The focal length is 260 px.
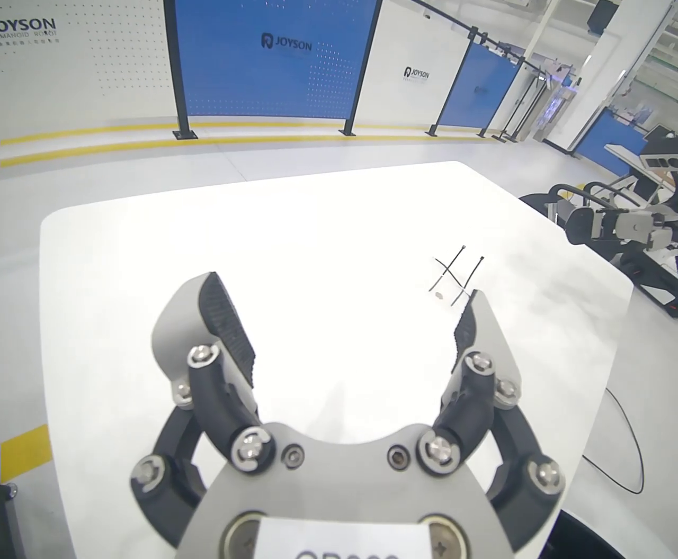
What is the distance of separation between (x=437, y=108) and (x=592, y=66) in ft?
8.25

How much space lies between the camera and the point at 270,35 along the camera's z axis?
1570 mm

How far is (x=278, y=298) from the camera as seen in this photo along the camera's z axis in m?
0.30

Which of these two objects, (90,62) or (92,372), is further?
(90,62)

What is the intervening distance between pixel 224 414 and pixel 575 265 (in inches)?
28.22

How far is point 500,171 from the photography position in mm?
2755

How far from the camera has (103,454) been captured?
16.7 cm

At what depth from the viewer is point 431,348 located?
0.998 feet

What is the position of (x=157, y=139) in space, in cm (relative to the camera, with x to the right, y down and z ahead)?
(-122.0, -91.8, 158.4)

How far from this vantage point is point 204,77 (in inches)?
59.98

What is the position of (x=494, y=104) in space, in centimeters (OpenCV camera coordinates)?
(205.2, -240.0, 330.4)

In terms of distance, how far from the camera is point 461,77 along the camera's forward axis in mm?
2735

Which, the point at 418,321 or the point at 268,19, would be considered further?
the point at 268,19

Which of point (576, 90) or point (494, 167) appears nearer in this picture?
point (494, 167)

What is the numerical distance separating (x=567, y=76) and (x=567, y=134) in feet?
2.63

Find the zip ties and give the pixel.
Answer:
(446, 269)

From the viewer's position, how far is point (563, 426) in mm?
273

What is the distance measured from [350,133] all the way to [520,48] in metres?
3.75
